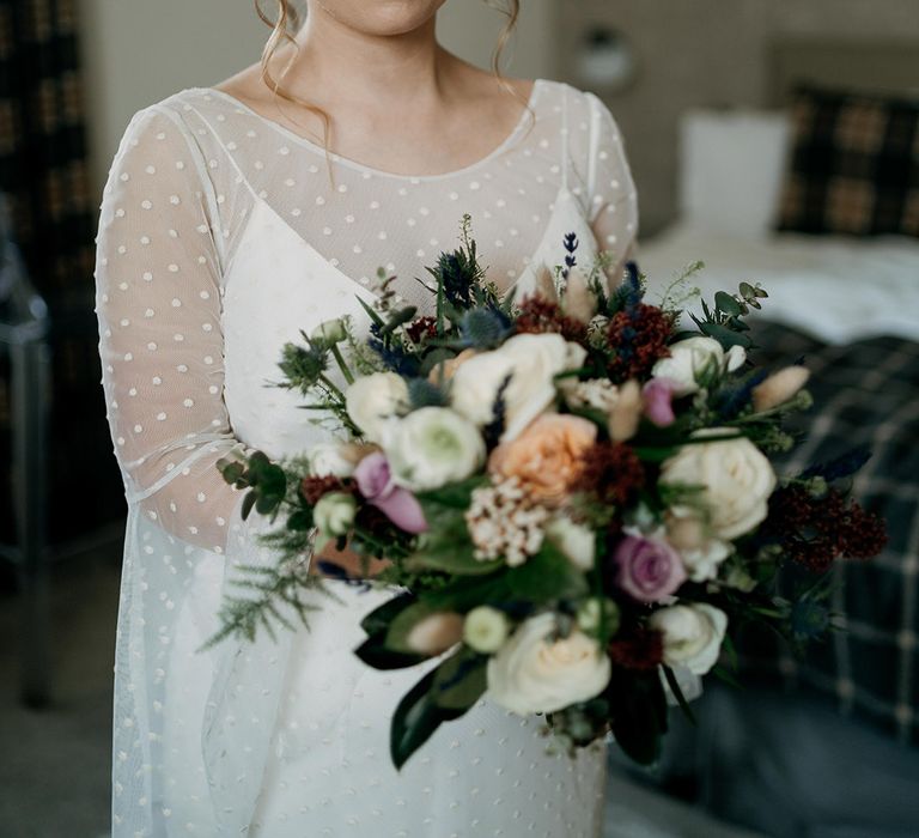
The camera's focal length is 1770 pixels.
Prompt: Which is farther away in this picture, the wedding dress or the bridal bouquet?
[A] the wedding dress
[B] the bridal bouquet
Response: A

Prompt: Quick check: width of the wedding dress?
[A] 0.94m
[B] 0.30m
[C] 0.54m
[D] 1.66m
Response: C

